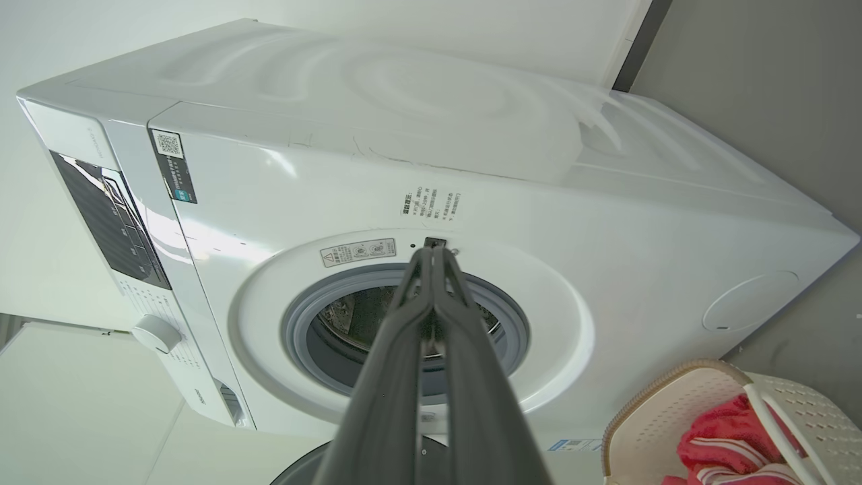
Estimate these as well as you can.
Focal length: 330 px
Could you tell me the width of the knob near 153,332? Tell me briefly.
roughly 2.0 in
Find the distance between the knob near 153,332 and the camera. Tell me briefly.
16.2 in, roughly.
